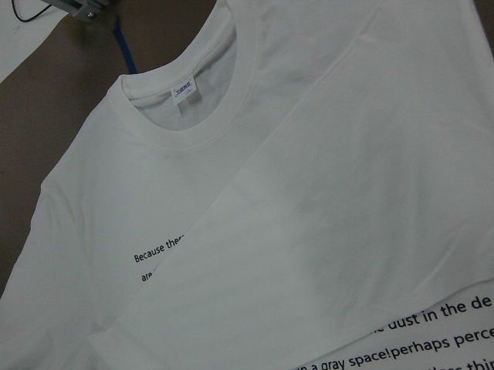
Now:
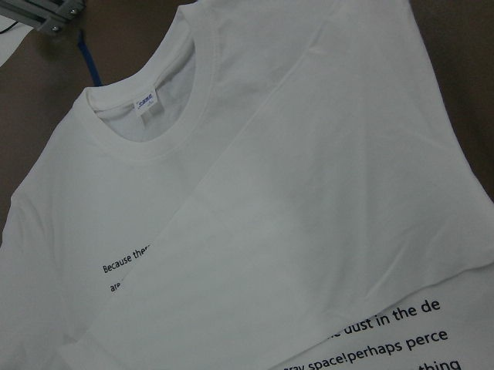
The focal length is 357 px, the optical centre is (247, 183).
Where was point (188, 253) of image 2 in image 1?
[224, 243]
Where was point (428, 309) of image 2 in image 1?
[479, 305]
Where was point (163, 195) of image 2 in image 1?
[199, 184]
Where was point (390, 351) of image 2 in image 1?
[437, 348]
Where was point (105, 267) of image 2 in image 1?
[136, 256]
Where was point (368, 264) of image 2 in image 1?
[416, 259]
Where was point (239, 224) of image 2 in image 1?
[279, 215]
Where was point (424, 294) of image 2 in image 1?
[475, 289]
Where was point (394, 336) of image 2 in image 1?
[441, 332]
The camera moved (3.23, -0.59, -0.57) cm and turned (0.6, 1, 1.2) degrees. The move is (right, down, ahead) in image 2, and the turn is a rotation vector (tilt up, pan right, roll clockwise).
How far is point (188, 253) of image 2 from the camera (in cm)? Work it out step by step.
Same point in image 1: (224, 243)
Lens distortion: small
With the camera's turn undone = (224, 243) rotated by (-0.6, -1, -1.2) degrees = (219, 247)
Parallax in x = 219 − 188 = 31 px
Pixels from centre = 219 − 247 = -28 px
Depth = (focal length × move right − pixels from centre × move ahead) ÷ parallax = (357 × 3.23 − (-28) × (-0.57)) ÷ 31 = (1153.11 − 15.96) ÷ 31 = 1137.15 ÷ 31 = 36.7 cm
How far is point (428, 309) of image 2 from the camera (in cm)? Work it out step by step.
Same point in image 1: (479, 305)
Lens distortion: small
With the camera's turn undone = (479, 305) rotated by (-0.6, -1, -1.2) degrees = (474, 303)
Parallax in x = 474 − 428 = 46 px
Pixels from centre = 474 − 247 = 227 px
Depth = (focal length × move right − pixels from centre × move ahead) ÷ parallax = (357 × 3.23 − 227 × (-0.57)) ÷ 46 = (1153.11 − (-129.39)) ÷ 46 = 1282.5 ÷ 46 = 27.9 cm
